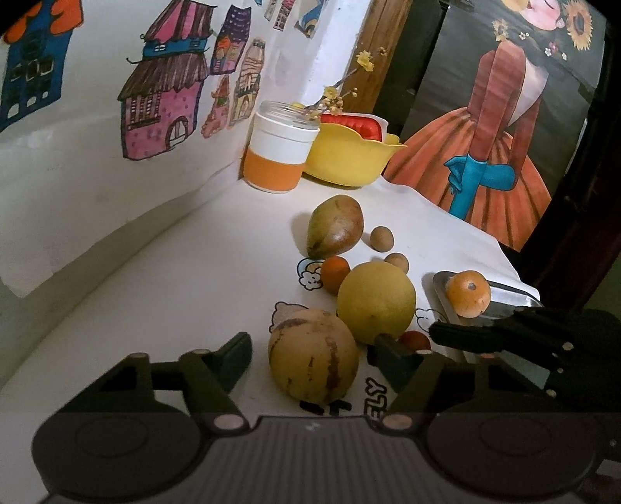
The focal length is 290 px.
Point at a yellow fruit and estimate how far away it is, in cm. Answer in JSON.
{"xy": [376, 300], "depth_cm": 17.0}
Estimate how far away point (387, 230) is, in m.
0.315
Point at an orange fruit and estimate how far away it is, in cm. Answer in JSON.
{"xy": [335, 268], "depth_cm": 22.3}
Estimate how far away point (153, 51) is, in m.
0.111
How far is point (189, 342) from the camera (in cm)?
15.5
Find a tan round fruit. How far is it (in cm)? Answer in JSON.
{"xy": [311, 349], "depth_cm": 13.0}
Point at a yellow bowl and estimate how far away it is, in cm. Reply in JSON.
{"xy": [341, 158], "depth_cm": 39.5}
